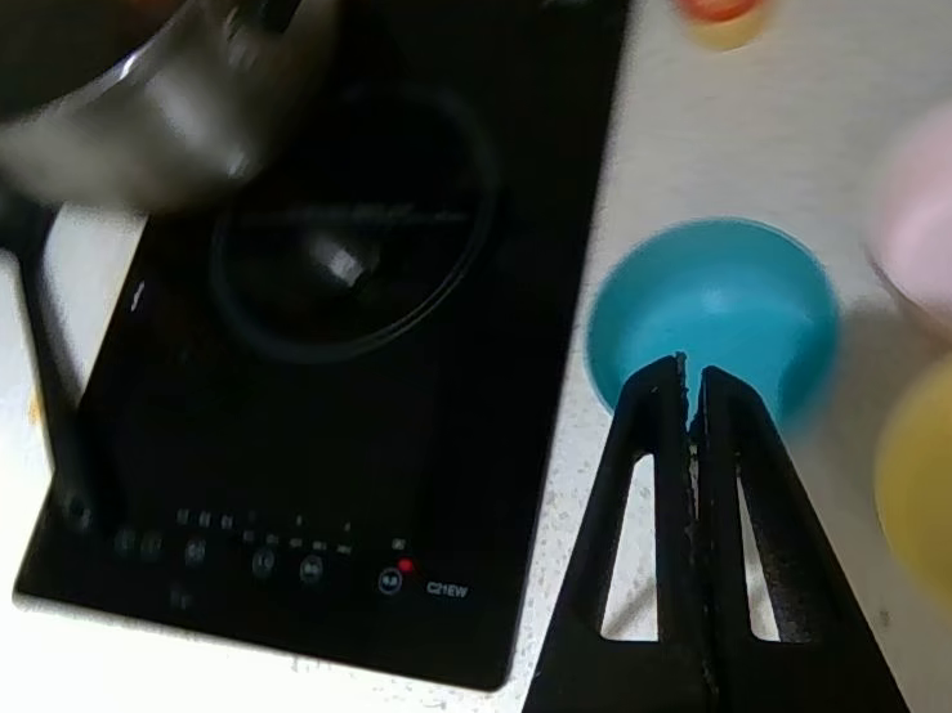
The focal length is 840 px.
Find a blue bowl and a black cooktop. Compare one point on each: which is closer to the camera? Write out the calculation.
Blue bowl: pixel (715, 295), depth ≈ 40.7 cm
Black cooktop: pixel (320, 413), depth ≈ 46.4 cm
Comparison: 40.7 < 46.4
Answer: blue bowl
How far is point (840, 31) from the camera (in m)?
0.459
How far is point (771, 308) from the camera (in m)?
0.398
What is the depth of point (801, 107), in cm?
45.0
